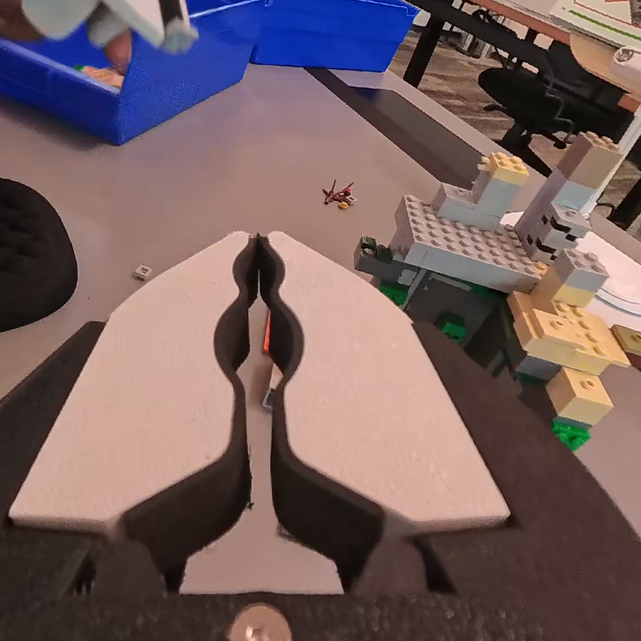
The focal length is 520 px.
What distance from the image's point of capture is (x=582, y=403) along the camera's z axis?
22.6cm

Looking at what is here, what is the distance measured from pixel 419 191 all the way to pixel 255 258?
0.451 m

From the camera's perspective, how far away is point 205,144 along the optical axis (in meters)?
0.462

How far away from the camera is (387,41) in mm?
782

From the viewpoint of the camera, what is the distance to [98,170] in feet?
1.230

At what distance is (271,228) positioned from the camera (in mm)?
397

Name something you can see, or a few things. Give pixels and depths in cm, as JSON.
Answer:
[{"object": "model", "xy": [506, 277], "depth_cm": 26.4}, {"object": "blue bin", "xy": [150, 88], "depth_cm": 40.2}]

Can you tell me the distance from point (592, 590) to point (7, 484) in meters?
0.070

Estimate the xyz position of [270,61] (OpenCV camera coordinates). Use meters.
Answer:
(-0.076, -0.363, 0.686)

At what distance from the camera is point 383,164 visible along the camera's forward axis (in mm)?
558

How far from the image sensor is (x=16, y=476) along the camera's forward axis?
2.61 inches

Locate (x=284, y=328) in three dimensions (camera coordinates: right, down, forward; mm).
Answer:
(-8, 1, 100)

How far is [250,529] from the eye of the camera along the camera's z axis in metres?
0.227
